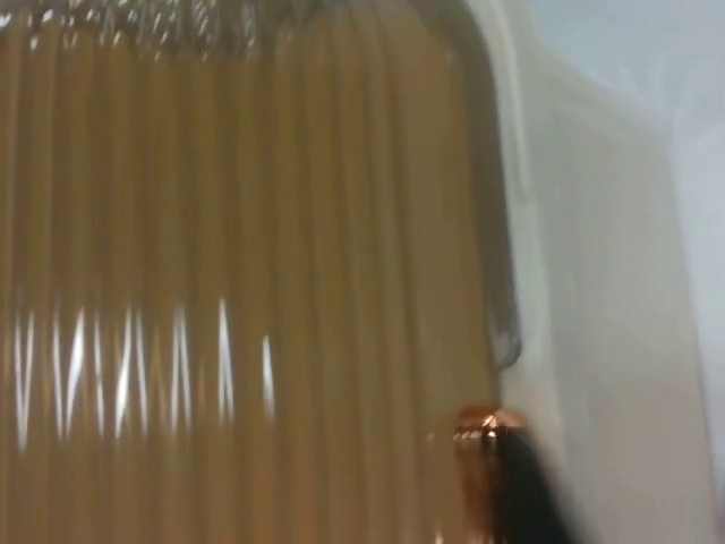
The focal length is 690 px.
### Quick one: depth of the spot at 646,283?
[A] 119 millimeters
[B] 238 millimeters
B

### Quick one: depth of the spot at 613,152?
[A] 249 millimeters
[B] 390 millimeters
A

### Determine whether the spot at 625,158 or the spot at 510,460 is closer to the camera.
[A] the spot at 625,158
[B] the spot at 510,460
B

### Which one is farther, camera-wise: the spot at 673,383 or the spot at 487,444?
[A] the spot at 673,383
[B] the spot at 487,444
A

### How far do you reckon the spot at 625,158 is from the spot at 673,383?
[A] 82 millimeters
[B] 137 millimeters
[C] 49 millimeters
A

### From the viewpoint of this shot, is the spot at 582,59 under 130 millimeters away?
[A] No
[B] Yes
A

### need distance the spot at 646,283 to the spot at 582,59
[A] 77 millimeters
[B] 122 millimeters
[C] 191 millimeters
B

